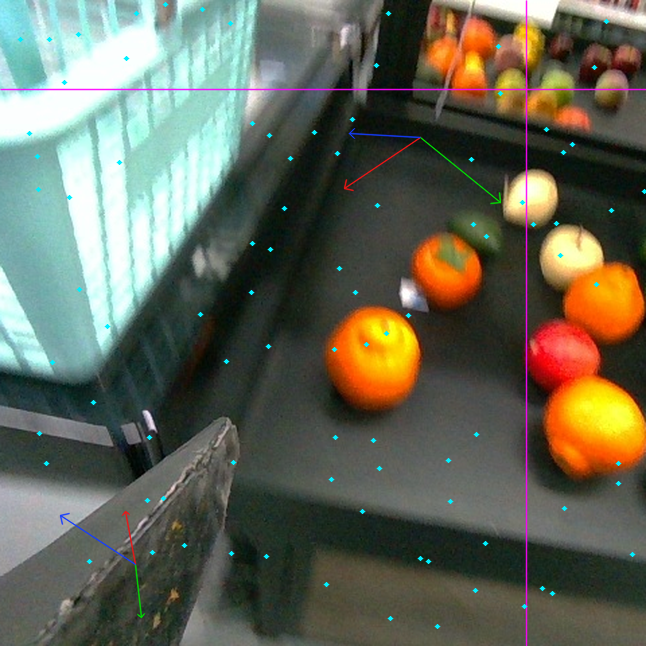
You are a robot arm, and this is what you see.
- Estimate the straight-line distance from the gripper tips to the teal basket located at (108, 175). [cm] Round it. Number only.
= 26
